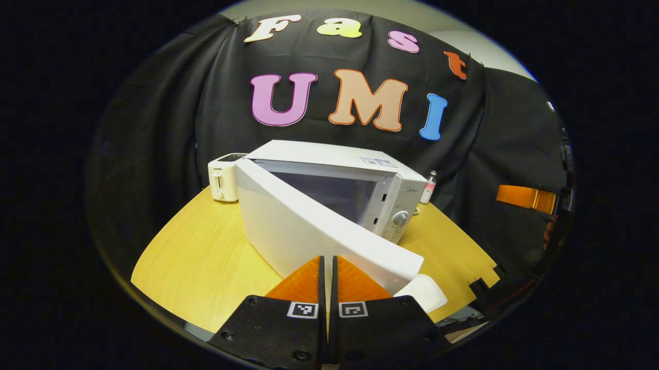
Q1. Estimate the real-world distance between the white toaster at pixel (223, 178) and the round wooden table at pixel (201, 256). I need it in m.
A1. 0.31 m

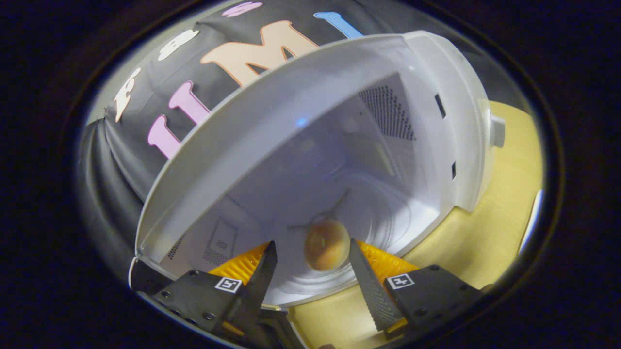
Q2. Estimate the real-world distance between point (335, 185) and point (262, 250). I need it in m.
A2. 0.23 m

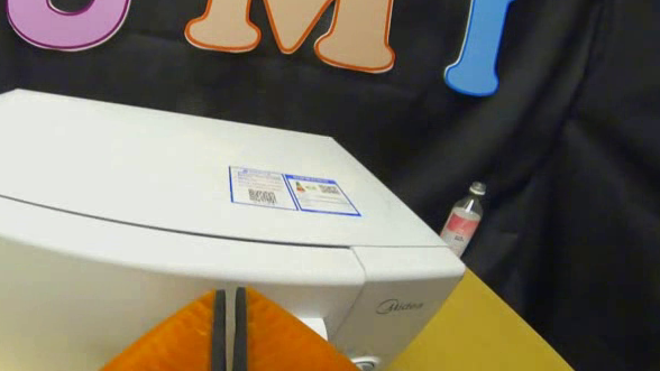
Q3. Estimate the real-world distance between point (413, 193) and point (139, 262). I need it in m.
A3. 0.63 m

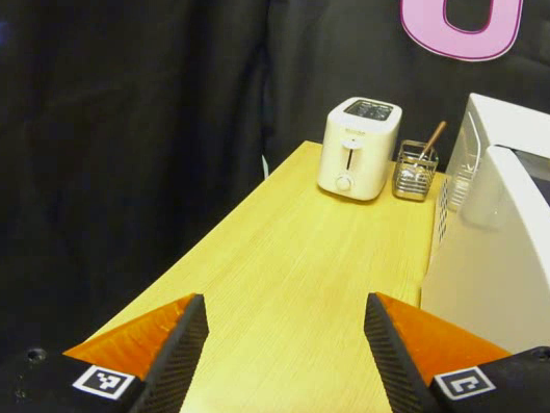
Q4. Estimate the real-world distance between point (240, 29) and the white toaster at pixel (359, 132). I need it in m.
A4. 0.39 m

